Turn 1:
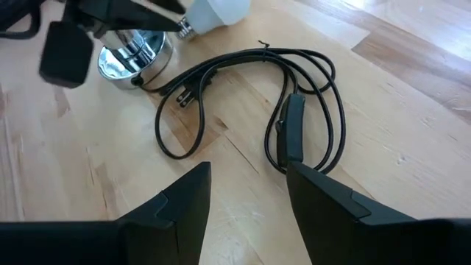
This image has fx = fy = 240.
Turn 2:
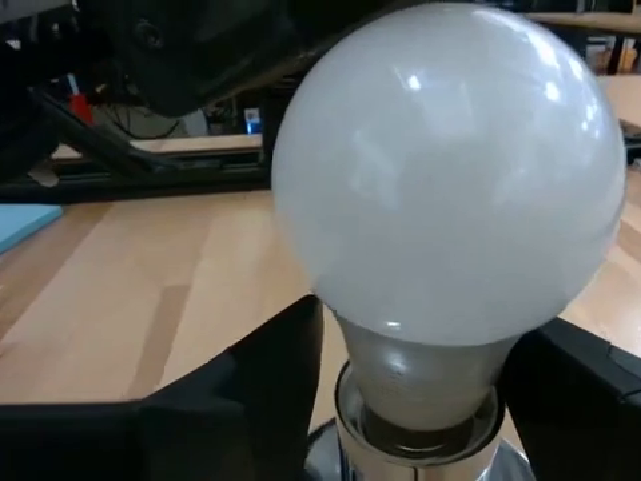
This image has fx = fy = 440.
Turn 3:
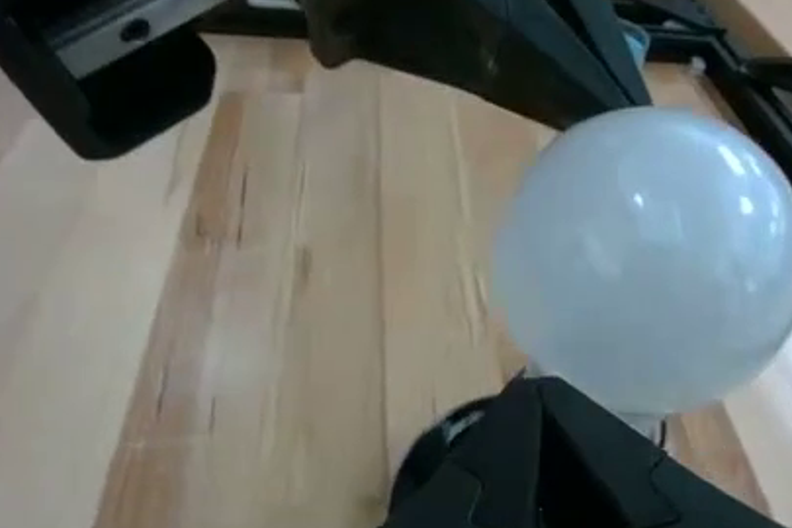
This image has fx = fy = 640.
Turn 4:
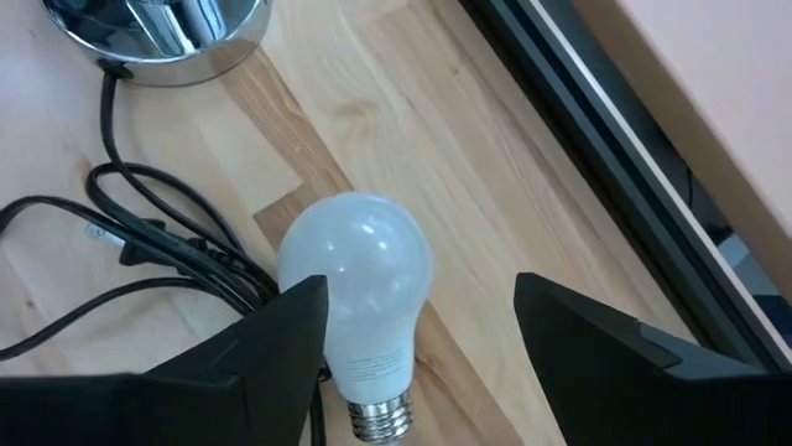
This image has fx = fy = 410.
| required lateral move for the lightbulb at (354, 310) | Left. |
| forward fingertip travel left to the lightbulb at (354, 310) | 1.9 centimeters. |
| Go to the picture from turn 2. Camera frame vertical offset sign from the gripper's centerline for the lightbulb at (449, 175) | Up. |
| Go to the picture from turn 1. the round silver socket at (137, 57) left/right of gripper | Left. |
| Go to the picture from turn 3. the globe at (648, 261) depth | 11.3 centimeters. |
